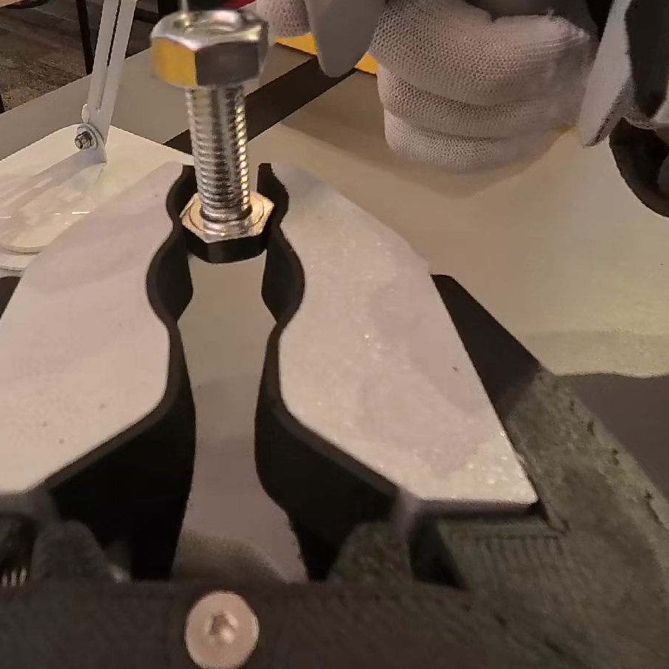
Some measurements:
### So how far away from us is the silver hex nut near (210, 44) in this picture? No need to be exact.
8 cm

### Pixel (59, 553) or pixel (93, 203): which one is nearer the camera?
pixel (59, 553)

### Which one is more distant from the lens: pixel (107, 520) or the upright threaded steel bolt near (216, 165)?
the upright threaded steel bolt near (216, 165)

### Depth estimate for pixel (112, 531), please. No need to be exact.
7 cm

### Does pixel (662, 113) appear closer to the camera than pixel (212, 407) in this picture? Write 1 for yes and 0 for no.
1

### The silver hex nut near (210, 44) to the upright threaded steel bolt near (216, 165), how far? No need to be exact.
2 cm

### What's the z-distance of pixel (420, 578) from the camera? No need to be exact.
7 cm

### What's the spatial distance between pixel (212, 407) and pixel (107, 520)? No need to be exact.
20 cm

